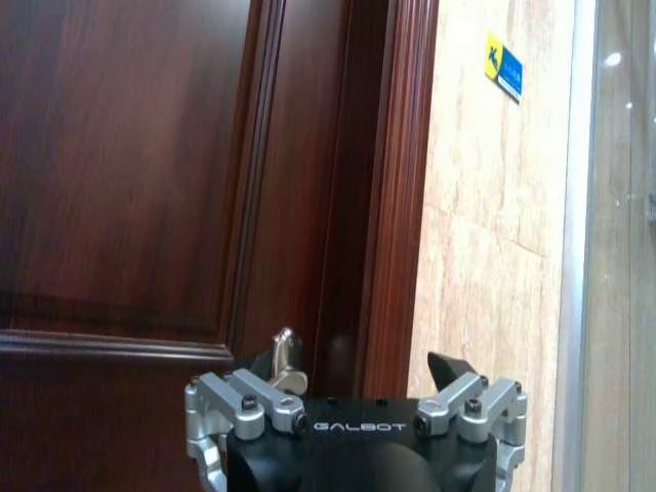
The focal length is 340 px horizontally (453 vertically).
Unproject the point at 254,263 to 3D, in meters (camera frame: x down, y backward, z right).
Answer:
(0.015, -0.440, -0.106)

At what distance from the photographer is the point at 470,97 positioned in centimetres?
55.1

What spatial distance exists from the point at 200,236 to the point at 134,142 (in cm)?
10.2

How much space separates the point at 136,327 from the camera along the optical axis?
36.2 cm

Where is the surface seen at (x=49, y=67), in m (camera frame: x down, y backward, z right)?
(-0.133, -0.324, -0.280)

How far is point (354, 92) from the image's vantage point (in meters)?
0.499

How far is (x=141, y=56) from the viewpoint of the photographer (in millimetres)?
369

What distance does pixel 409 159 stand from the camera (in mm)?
445

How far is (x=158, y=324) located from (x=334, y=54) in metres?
0.378

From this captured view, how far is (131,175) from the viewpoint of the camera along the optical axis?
0.362 metres

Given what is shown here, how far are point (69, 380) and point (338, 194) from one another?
355 millimetres

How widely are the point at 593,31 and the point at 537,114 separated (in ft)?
0.868

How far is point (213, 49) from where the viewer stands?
41.4 centimetres

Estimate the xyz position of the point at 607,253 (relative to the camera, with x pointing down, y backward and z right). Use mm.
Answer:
(9, -702, 575)

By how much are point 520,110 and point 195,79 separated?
22.72 inches

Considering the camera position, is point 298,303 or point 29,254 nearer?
point 29,254

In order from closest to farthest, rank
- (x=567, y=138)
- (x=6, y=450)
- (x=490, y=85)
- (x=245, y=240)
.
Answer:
(x=6, y=450) → (x=245, y=240) → (x=490, y=85) → (x=567, y=138)

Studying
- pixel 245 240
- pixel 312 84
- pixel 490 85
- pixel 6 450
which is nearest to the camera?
pixel 6 450

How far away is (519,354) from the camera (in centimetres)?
61.9

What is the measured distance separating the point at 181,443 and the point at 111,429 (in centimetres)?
7.4

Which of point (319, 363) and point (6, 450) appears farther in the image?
point (319, 363)

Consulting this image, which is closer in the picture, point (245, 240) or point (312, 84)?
point (245, 240)

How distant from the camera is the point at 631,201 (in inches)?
27.23
